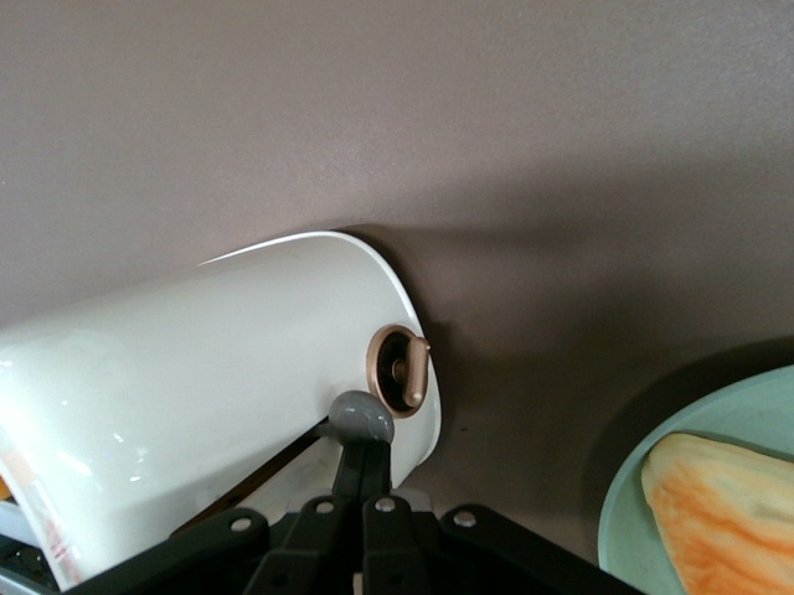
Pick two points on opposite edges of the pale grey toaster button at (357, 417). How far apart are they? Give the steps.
Actual size ≈ 2.1 cm
Endpoints: (329, 417), (391, 417)
Size in the image = 391 - 329 = 62 px
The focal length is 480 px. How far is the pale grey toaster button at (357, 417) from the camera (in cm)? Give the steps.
Distance = focal length · actual size / size in the image = 480 · 2.1 / 62 = 16.3 cm
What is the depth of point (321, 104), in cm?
23.5
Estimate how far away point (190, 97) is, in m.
0.28
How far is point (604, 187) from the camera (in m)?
0.18
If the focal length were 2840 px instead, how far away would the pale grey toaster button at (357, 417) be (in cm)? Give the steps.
Distance = focal length · actual size / size in the image = 2840 · 2.1 / 62 = 96.2 cm
